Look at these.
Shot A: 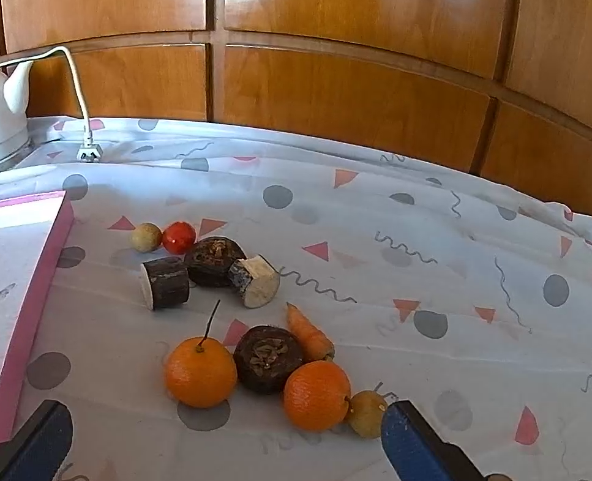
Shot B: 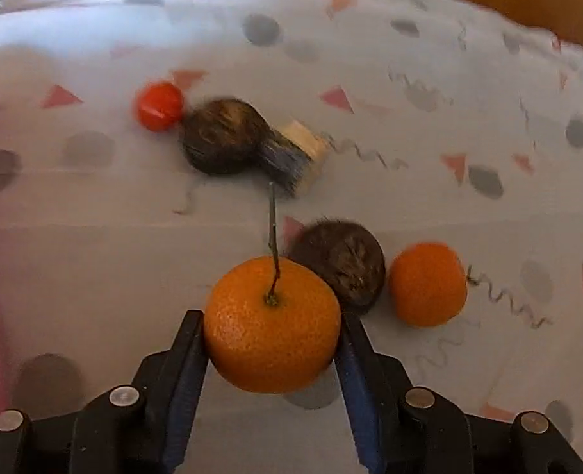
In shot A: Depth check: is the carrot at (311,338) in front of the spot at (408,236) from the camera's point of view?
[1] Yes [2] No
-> [1] Yes
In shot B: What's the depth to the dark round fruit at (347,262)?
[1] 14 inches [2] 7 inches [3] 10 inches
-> [2] 7 inches
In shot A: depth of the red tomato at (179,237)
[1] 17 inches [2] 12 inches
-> [2] 12 inches
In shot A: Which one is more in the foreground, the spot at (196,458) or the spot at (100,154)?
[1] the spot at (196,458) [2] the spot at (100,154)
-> [1] the spot at (196,458)
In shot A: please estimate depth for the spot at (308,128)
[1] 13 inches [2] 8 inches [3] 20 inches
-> [3] 20 inches
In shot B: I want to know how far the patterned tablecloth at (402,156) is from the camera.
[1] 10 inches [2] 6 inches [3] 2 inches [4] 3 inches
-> [1] 10 inches
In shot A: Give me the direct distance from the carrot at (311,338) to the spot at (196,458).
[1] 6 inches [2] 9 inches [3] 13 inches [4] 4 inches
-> [4] 4 inches
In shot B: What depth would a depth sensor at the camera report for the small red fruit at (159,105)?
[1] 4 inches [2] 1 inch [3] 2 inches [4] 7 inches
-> [4] 7 inches
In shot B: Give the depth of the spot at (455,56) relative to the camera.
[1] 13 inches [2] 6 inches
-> [1] 13 inches
